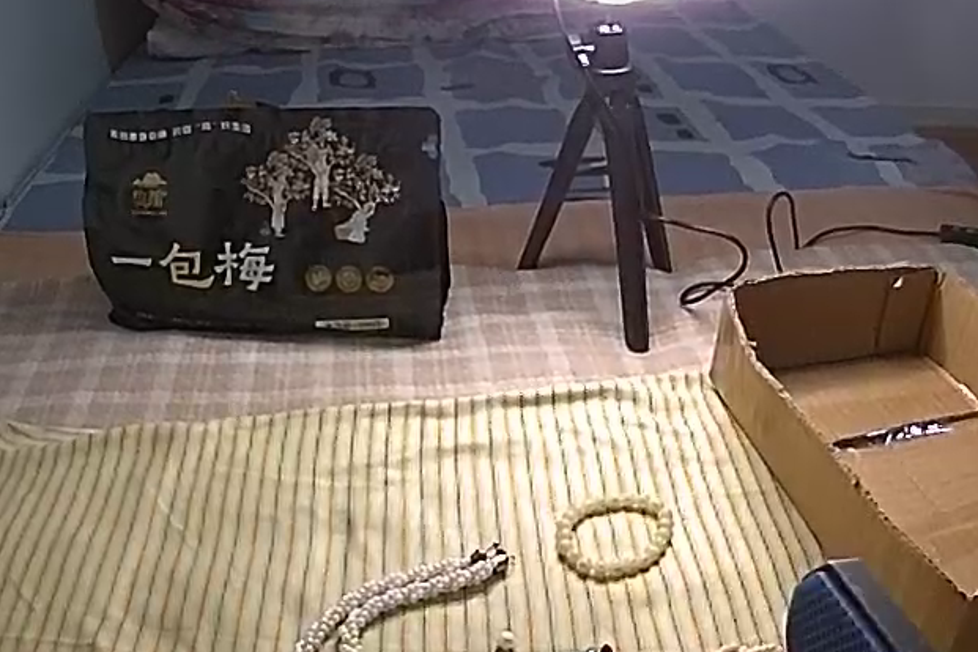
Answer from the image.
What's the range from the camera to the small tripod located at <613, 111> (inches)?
Around 23.6 in
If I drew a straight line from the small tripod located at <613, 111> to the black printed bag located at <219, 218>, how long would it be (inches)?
Around 10.3 in
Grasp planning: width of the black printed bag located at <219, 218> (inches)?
Around 5.7 in
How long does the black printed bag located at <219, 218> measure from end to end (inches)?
Around 9.4 in
